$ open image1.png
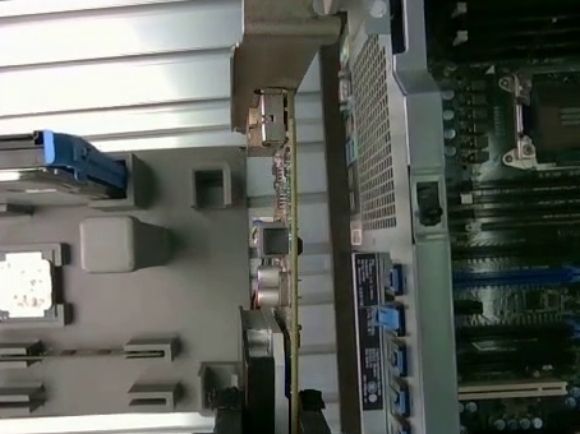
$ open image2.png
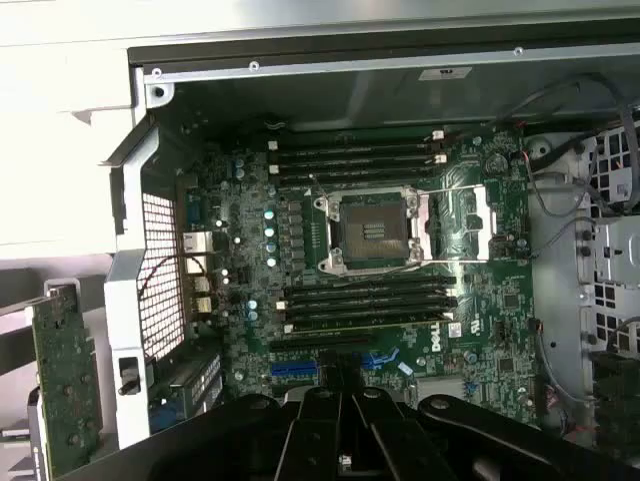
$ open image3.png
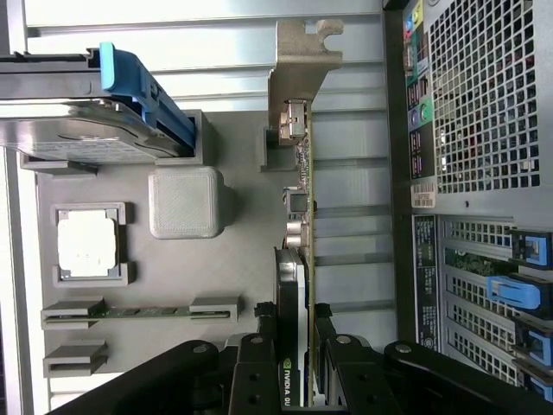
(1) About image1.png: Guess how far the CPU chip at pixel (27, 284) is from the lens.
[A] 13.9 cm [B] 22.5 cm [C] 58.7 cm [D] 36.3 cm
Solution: [D]
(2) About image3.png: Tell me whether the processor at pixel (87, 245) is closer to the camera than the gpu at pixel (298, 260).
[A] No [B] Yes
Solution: [A]
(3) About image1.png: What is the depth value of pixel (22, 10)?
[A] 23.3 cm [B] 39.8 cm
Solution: [B]
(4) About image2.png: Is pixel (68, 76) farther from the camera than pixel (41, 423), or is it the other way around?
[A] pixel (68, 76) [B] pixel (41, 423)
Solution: [B]
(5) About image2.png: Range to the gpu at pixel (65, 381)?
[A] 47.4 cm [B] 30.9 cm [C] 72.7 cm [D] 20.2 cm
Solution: [B]
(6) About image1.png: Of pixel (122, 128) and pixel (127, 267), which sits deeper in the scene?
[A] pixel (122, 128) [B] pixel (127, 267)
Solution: [A]
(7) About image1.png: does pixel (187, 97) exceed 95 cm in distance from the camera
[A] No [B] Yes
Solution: [A]
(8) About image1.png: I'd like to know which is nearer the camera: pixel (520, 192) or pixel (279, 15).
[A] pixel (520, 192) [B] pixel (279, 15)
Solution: [B]
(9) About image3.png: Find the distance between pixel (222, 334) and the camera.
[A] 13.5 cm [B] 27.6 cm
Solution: [B]
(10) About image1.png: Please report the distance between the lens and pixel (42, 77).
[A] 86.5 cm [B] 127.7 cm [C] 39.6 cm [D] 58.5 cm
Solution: [C]
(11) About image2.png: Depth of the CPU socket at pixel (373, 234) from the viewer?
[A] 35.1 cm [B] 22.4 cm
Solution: [A]
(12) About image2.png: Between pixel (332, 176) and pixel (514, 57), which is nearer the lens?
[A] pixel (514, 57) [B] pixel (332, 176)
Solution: [A]
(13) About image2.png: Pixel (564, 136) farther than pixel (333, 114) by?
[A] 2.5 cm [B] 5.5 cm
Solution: [B]
